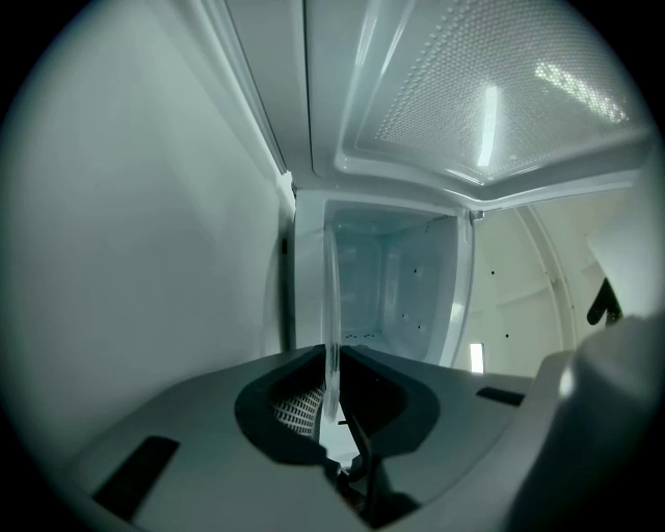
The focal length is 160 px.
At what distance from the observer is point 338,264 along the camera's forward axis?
0.401m

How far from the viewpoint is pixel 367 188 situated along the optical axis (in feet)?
0.443

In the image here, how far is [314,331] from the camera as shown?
157mm

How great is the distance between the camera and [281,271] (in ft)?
0.559

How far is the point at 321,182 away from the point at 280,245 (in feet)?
0.259

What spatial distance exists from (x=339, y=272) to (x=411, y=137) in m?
0.342

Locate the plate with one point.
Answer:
(329,312)

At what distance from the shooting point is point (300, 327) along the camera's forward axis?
15.6 cm

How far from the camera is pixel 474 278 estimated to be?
171 millimetres

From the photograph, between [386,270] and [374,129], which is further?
[386,270]

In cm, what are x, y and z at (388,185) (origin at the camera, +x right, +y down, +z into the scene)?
(4.9, -7.2, 12.5)

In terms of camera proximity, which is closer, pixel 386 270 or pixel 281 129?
pixel 281 129

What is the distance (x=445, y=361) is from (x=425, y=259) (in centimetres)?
16.8

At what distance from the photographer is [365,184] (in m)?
0.126

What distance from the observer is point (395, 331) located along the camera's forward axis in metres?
0.355

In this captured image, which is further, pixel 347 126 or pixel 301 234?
pixel 301 234

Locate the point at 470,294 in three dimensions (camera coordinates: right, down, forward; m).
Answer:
(0.190, 0.038, 0.174)

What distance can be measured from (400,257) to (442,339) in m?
0.204
